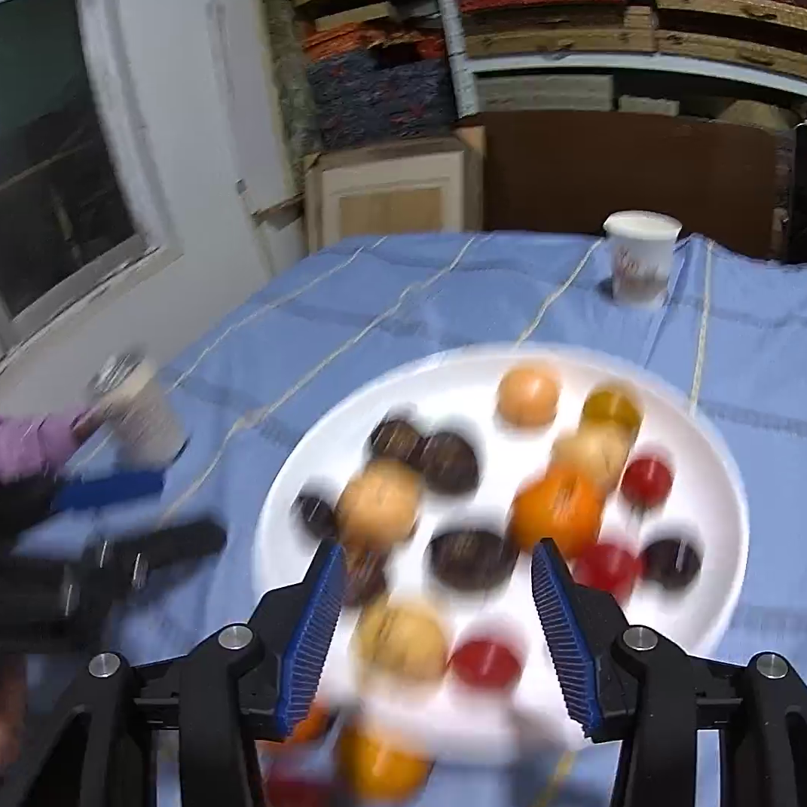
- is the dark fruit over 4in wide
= no
